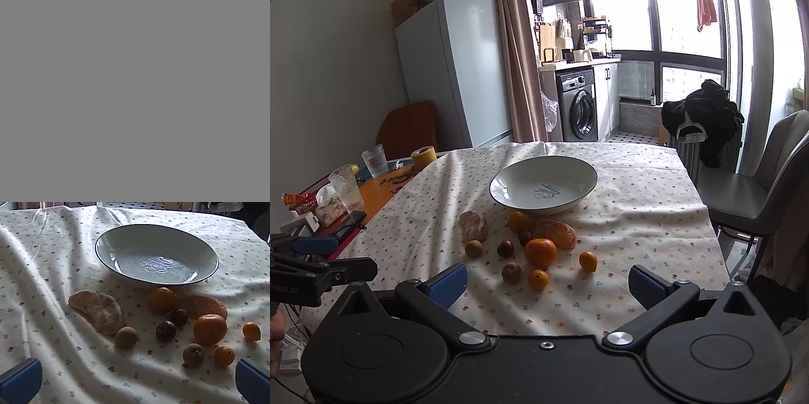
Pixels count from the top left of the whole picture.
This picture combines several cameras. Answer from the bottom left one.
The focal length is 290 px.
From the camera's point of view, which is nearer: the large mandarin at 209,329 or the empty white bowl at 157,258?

The large mandarin.

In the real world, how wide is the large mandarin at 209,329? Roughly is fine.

2 inches.

